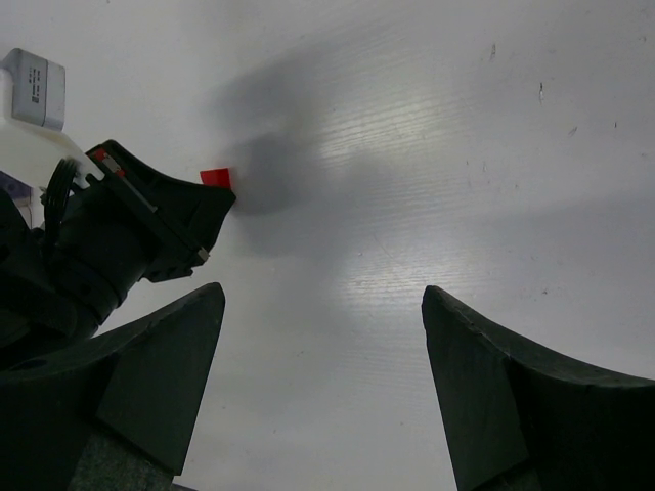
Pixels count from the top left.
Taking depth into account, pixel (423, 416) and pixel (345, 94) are 0.257 m apart.
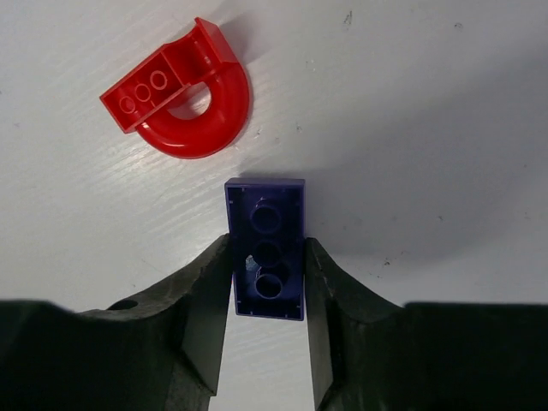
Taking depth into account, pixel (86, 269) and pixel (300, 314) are 0.116 m apart.
